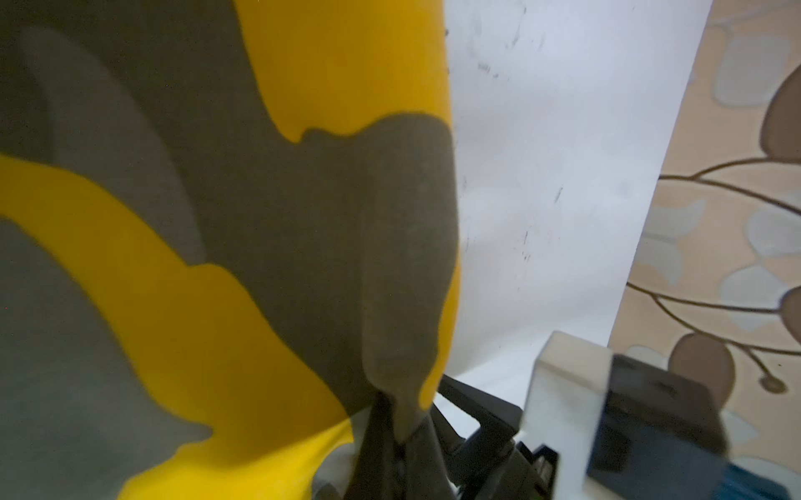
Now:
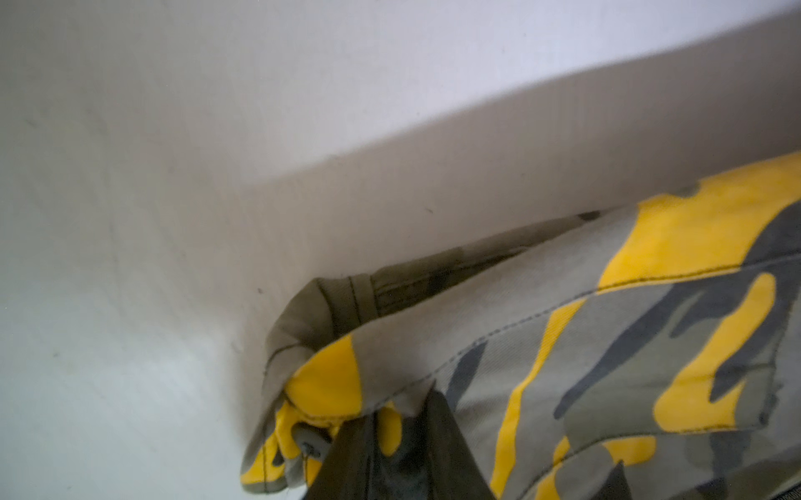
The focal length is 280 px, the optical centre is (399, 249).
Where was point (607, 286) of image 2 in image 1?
moved
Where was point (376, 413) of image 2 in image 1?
moved
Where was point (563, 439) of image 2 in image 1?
out of view
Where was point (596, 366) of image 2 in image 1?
out of view
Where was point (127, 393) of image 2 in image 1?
out of view
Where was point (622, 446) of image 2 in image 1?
out of view
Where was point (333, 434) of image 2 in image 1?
moved
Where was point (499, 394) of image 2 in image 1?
out of view
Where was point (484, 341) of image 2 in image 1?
out of view
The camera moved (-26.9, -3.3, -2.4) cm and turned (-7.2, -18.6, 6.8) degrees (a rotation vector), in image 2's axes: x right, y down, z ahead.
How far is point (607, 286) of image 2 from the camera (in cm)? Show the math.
Match in image 1: it moved, so can't triangulate
Depth by eye ≈ 8.2 cm
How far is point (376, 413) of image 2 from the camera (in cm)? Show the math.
Match in image 1: it moved, so can't triangulate
Depth by eye ≈ 7.4 cm
